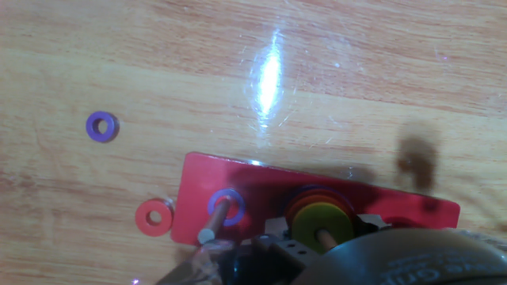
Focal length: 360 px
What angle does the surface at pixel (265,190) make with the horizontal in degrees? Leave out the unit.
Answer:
1
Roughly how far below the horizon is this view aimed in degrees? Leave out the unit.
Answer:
87
